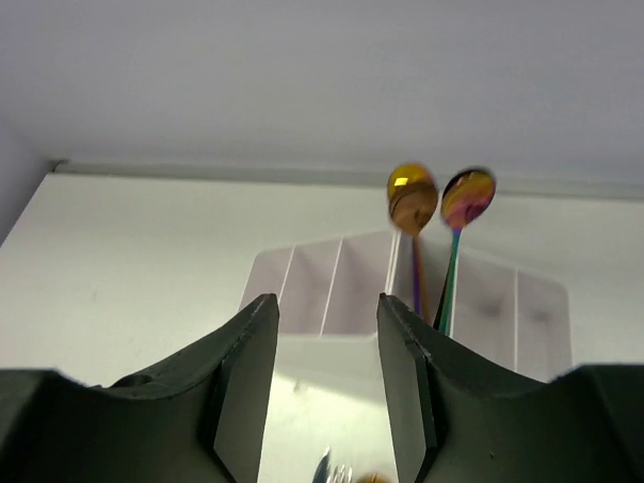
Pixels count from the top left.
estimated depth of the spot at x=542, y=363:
34 centimeters
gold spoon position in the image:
x=412, y=198
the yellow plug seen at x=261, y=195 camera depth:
no yellow plug visible
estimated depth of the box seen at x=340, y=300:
36 centimeters
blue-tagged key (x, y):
not in view
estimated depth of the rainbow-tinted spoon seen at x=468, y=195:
29 centimeters
